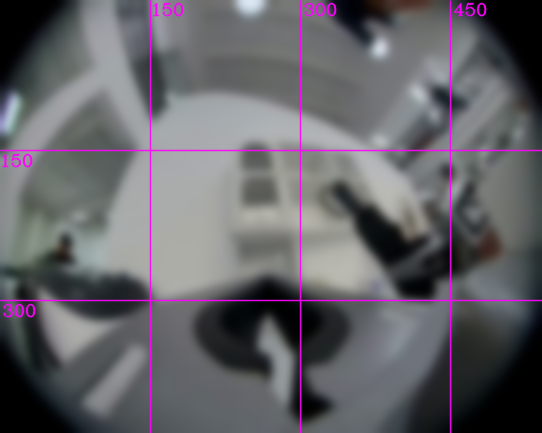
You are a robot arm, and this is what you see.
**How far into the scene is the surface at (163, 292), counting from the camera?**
22.9 inches

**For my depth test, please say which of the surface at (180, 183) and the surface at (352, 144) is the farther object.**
the surface at (352, 144)

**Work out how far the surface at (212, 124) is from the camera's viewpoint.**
46.3 inches

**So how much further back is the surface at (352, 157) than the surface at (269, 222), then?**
15.0 inches

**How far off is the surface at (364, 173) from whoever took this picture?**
50.5 inches

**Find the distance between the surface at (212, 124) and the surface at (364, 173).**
72.6 inches

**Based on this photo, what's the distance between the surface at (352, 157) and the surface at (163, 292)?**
68.1 inches

